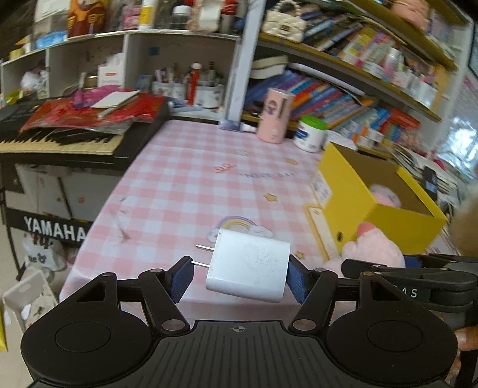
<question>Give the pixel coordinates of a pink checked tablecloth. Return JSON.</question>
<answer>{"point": [185, 185]}</answer>
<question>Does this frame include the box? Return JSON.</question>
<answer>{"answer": true}</answer>
